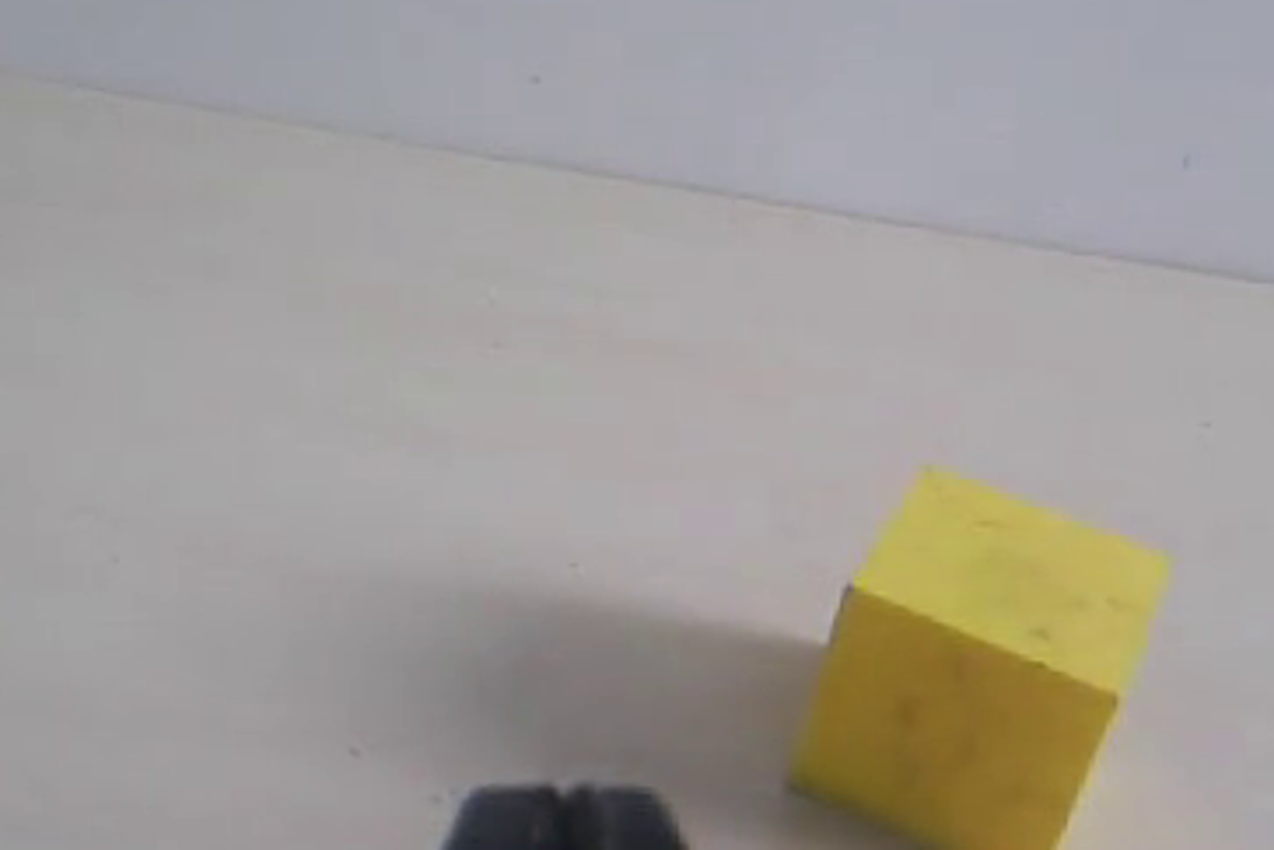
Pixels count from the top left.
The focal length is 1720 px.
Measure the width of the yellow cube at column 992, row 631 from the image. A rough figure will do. Approx. 0.06m.
